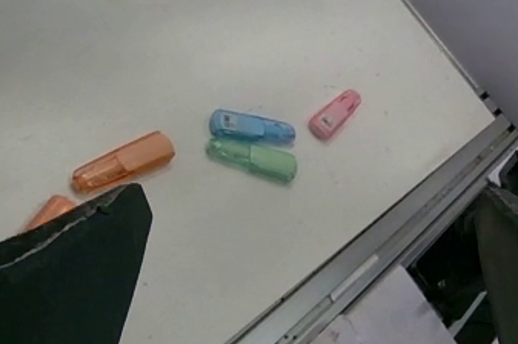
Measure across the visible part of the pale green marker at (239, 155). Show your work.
Actual size ~ 8.4 cm
Edge pixels: (206, 147), (296, 169)
Size in pixels = sqrt((296 - 206)**2 + (169 - 147)**2) = 93 px
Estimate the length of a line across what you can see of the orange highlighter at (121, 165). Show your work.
Actual size ~ 8.3 cm
Edge pixels: (74, 186), (171, 143)
Size in pixels = sqrt((171 - 74)**2 + (186 - 143)**2) = 106 px
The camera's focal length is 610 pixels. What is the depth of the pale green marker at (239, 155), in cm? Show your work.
Distance = focal length * actual size / size in pixels = 610 * 8.4 / 93 = 55.1 cm
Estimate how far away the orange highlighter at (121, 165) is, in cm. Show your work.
Distance = focal length * actual size / size in pixels = 610 * 8.3 / 106 = 47.8 cm
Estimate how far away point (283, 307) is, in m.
0.492
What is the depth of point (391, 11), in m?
0.807
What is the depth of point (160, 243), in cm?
46.1
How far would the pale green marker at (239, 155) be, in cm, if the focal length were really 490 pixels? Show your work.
Distance = focal length * actual size / size in pixels = 490 * 8.4 / 93 = 44.3 cm
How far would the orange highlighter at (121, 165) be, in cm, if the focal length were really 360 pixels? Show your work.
Distance = focal length * actual size / size in pixels = 360 * 8.3 / 106 = 28.2 cm
